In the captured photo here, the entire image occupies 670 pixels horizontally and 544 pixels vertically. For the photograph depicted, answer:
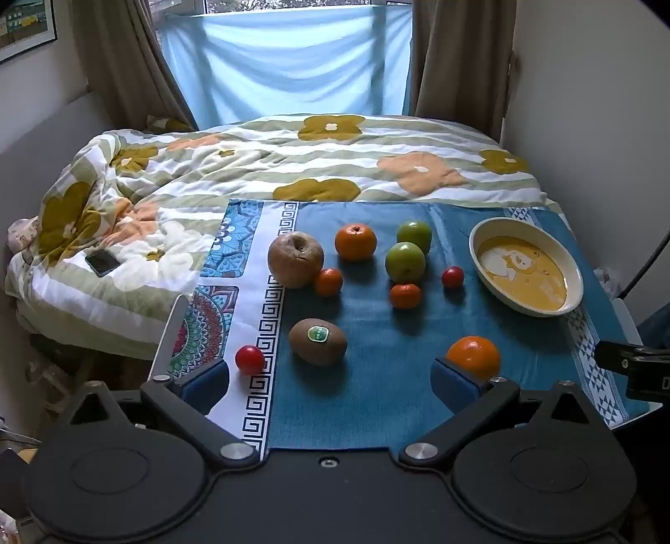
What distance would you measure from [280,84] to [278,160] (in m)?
0.71

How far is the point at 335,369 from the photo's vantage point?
0.33m

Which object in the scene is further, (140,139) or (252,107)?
(252,107)

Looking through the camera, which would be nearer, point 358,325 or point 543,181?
point 358,325

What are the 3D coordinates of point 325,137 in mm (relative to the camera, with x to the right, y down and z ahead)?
(-37, -539, 1169)

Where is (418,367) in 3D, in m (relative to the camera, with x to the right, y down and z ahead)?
(0.093, 0.105, 0.326)

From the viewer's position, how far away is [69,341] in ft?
2.17

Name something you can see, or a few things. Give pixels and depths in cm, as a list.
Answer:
- brown apple (296, 260): 36.5 cm
- phone (103, 262): 71.5 cm
- cherry tomato (452, 277): 39.0 cm
- kiwi (318, 341): 31.0 cm
- small tangerine (328, 281): 37.7 cm

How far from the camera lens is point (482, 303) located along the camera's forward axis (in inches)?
15.08

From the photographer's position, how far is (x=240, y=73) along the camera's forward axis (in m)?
1.36

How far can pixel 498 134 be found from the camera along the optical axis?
1387mm

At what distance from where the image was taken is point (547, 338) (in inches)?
13.50

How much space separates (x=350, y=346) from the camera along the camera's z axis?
1.138 ft

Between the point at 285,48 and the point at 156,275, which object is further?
the point at 285,48

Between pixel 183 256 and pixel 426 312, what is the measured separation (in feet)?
2.00

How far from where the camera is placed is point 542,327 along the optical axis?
354mm

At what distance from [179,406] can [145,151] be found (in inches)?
54.44

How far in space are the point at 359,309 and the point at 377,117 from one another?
1.17 meters
